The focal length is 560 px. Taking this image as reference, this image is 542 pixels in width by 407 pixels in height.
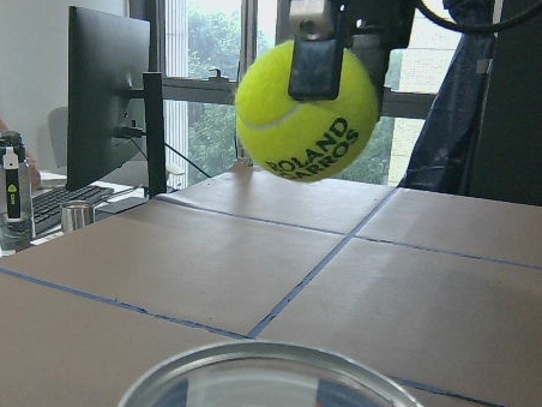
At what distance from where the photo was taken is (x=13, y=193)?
963 millimetres

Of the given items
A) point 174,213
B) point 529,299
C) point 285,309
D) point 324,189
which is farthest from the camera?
point 324,189

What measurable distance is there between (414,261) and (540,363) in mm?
288

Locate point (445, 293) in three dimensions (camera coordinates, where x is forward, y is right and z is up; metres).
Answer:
(0.736, 0.228, -0.118)

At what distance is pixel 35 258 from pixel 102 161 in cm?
37.0

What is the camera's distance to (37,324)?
596 millimetres

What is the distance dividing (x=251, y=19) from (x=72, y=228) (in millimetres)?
676

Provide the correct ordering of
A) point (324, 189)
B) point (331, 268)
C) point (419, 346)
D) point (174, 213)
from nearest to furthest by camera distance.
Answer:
point (419, 346) < point (331, 268) < point (174, 213) < point (324, 189)

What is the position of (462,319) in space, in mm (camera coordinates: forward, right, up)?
(660, 225, -137)

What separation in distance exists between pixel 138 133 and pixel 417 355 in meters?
0.89

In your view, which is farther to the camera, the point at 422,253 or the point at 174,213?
the point at 174,213

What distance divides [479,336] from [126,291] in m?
0.42

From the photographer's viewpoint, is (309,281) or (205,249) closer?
(309,281)

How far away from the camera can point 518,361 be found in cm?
57.5

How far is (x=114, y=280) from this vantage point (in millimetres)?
721

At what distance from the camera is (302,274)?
776 mm

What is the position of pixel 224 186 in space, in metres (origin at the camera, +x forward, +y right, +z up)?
(1.243, -0.103, 0.037)

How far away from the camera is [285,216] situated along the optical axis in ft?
3.41

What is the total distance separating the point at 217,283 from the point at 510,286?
0.40 meters

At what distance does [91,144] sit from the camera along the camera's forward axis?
1050 mm

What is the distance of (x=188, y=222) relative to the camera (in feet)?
3.21

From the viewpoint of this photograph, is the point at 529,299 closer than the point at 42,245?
Yes

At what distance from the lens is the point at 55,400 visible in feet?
1.54
